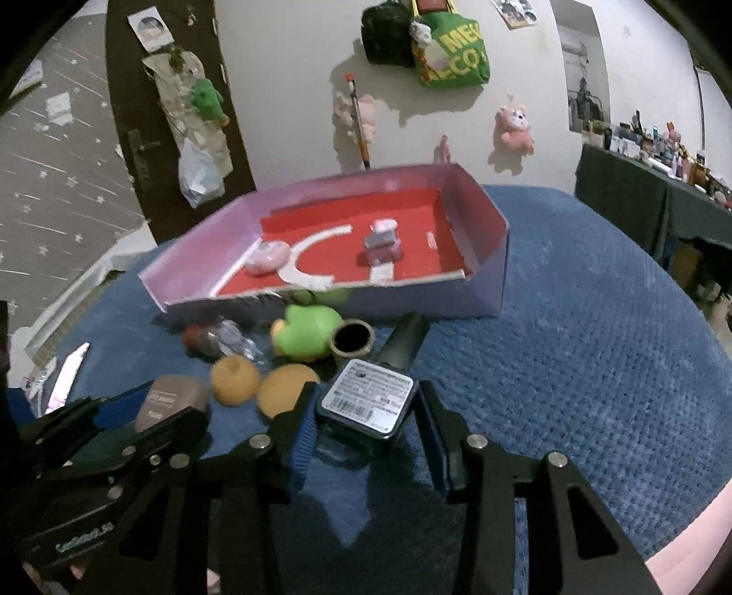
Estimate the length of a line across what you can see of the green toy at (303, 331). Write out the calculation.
Actual size ≈ 3.6 cm
Endpoints: (292, 359), (314, 305)
Apparent size = sqrt((314 - 292)^2 + (359 - 305)^2) = 58 px
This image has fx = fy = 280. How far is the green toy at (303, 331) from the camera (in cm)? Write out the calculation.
Depth = focal length * actual size / apparent size = 280 * 3.6 / 58 = 17.4 cm
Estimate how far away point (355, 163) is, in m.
1.288
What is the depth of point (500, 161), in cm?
113.3
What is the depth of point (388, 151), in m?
1.217
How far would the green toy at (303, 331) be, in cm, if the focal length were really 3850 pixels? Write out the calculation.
Depth = focal length * actual size / apparent size = 3850 * 3.6 / 58 = 239.0 cm
